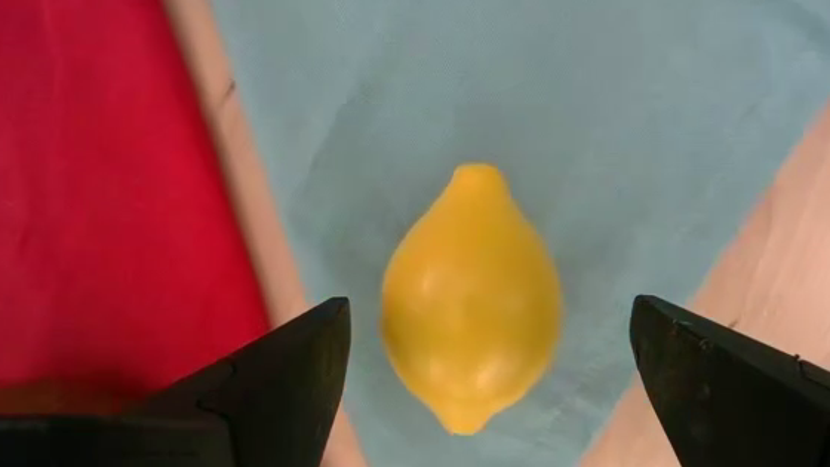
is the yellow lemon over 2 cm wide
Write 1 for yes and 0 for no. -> 1
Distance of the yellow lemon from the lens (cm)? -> 10.2 cm.
